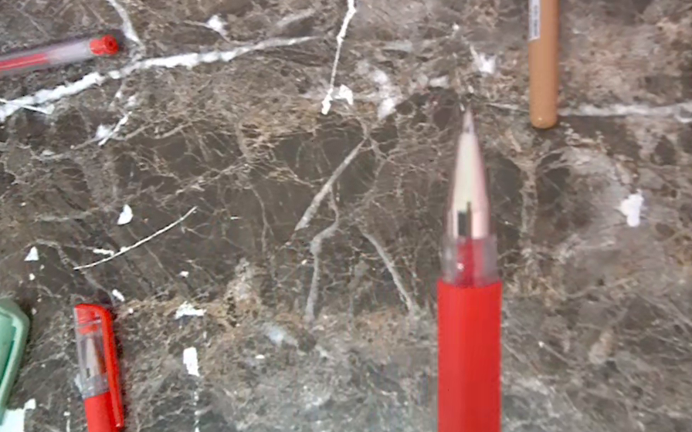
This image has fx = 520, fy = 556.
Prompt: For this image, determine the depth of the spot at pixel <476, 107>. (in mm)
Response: Maybe 197 millimeters.

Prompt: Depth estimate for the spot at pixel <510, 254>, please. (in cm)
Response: About 19.0 centimeters.

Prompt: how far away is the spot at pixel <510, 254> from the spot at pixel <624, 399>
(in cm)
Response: That's roughly 6.2 centimeters.

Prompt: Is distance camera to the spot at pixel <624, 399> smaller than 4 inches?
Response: no

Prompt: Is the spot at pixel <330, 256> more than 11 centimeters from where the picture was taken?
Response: yes

